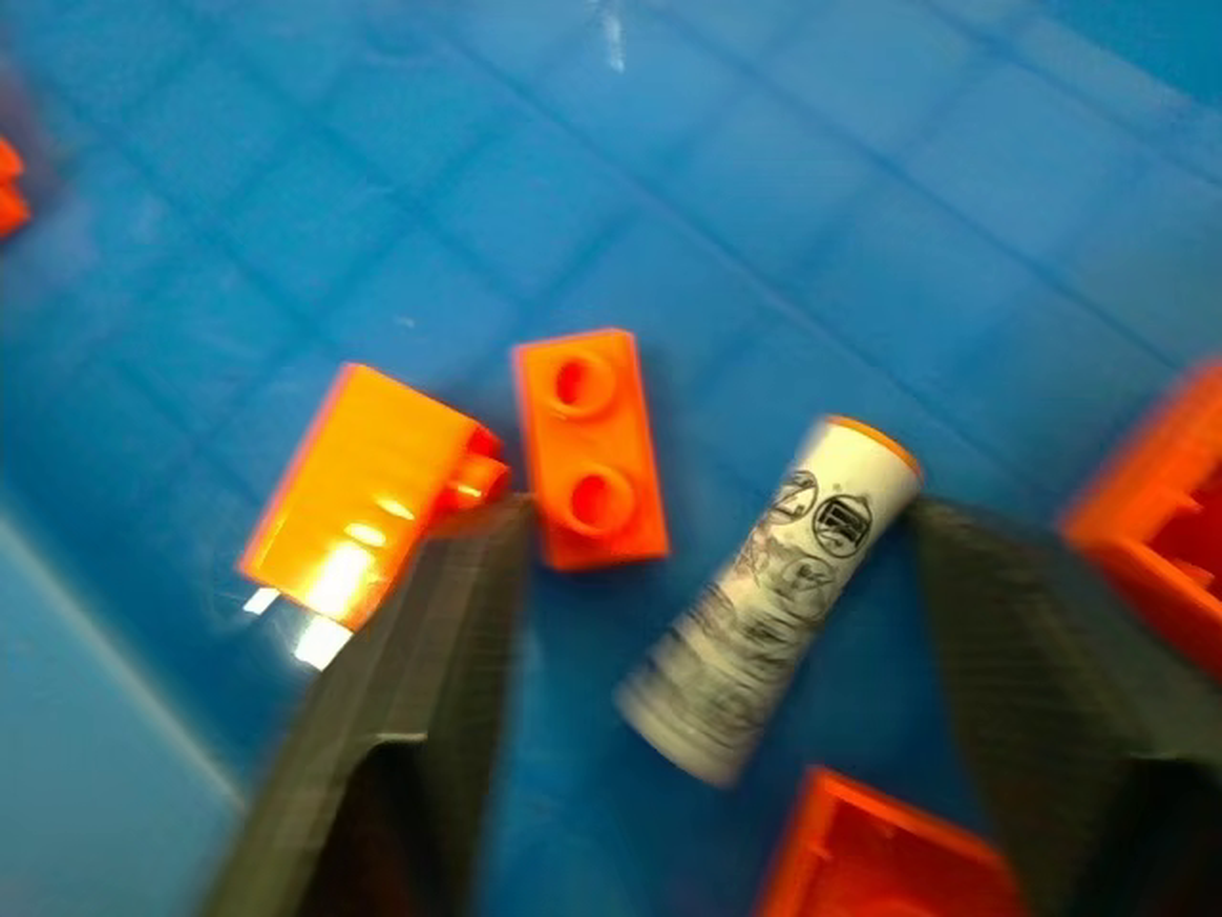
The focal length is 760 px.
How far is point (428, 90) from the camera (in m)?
0.14
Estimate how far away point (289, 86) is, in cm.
14.2
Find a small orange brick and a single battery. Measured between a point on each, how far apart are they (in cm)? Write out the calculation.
Small orange brick: pixel (594, 449), depth ≈ 10.8 cm
Single battery: pixel (766, 597), depth ≈ 9.8 cm
Offset in the image plane ≈ 3.0 cm
Depth offset = 10.8 − 9.8 = 1.0 cm
Distance = √(offset in the image plane² + depth offset²) = √(3.0² + 1.0²) = 3.2 cm
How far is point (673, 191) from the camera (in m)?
0.13
